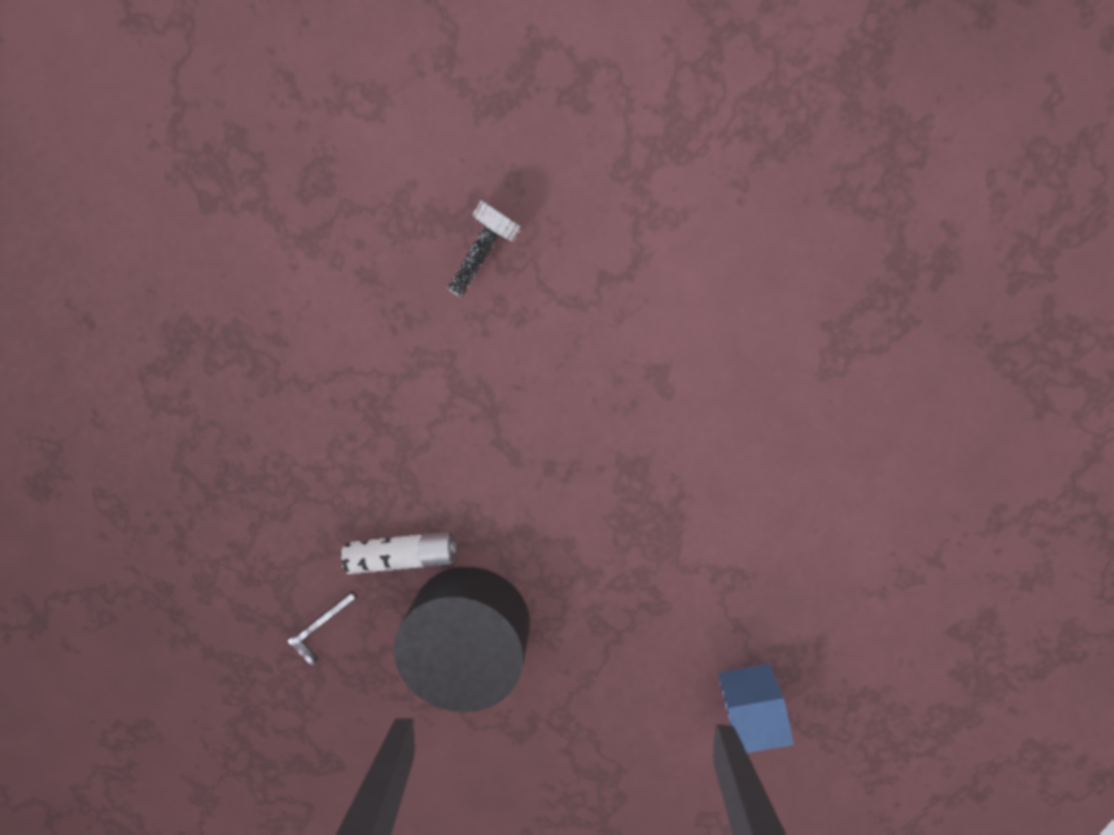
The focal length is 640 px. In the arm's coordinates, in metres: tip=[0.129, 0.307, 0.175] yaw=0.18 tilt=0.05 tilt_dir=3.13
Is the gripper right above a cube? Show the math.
Cube: at (755, 707)
Spot straight below the gripper: (584, 478)
Error right in the image ~ 0.079 m
Error up in the image ~ -0.096 m
Image right, in the arm's axes = (cos(yaw), sin(yaw)) = (cos(0.18), sin(0.18)) = (0.984, 0.179)
Image up, in the arm's axes = (-sin(yaw), cos(yaw)) = (-0.179, 0.984)
Move = error right * image right + error up * image up = 0.079 * (0.984, 0.179) + (-0.096) * (-0.179, 0.984) = (0.095, -0.080) m
New position = tip + move = (0.129, 0.307) + (0.095, -0.080) = (0.224, 0.227) m
Distance to move = sqrt(0.095**2 + (-0.080)**2) = 0.124 m
Lined up (within 0.02 m)? 0.124 >= 0.02, so no
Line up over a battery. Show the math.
Battery: at (399, 552)
Spot straight below the gripper: (584, 478)
Error right in the image ~ -0.081 m
Error up in the image ~ -0.034 m
Image right, in the arm's axes = (cos(yaw), sin(yaw)) = (cos(0.18), sin(0.18)) = (0.984, 0.179)
Image up, in the arm's axes = (-sin(yaw), cos(yaw)) = (-0.179, 0.984)
Move = error right * image right + error up * image up = -0.081 * (0.984, 0.179) + (-0.034) * (-0.179, 0.984) = (-0.074, -0.048) m
New position = tip + move = (0.129, 0.307) + (-0.074, -0.048) = (0.055, 0.259) m
Distance to move = sqrt((-0.074)**2 + (-0.048)**2) = 0.088 m
Lined up before the move (within 0.02 m)? 0.088 >= 0.02, so no
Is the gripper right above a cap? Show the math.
Cap: at (463, 639)
Spot straight below the gripper: (584, 478)
Error right in the image ~ -0.051 m
Error up in the image ~ -0.066 m
Image right, in the arm's axes = (cos(yaw), sin(yaw)) = (cos(0.18), sin(0.18)) = (0.984, 0.179)
Image up, in the arm's axes = (-sin(yaw), cos(yaw)) = (-0.179, 0.984)
Move = error right * image right + error up * image up = -0.051 * (0.984, 0.179) + (-0.066) * (-0.179, 0.984) = (-0.038, -0.074) m
New position = tip + move = (0.129, 0.307) + (-0.038, -0.074) = (0.091, 0.233) m
Distance to move = sqrt((-0.038)**2 + (-0.074)**2) = 0.083 m
Lined up (within 0.02 m)? 0.083 >= 0.02, so no
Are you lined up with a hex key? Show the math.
Hex key: at (317, 625)
Spot straight below the gripper: (584, 478)
Error right in the image ~ -0.127 m
Error up in the image ~ -0.079 m
Image right, in the arm's axes = (cos(yaw), sin(yaw)) = (cos(0.18), sin(0.18)) = (0.984, 0.179)
Image up, in the arm's axes = (-sin(yaw), cos(yaw)) = (-0.179, 0.984)
Move = error right * image right + error up * image up = -0.127 * (0.984, 0.179) + (-0.079) * (-0.179, 0.984) = (-0.111, -0.100) m
New position = tip + move = (0.129, 0.307) + (-0.111, -0.100) = (0.018, 0.207) m
Distance to move = sqrt((-0.111)**2 + (-0.100)**2) = 0.149 m
Lined up (within 0.02 m)? 0.149 >= 0.02, so no
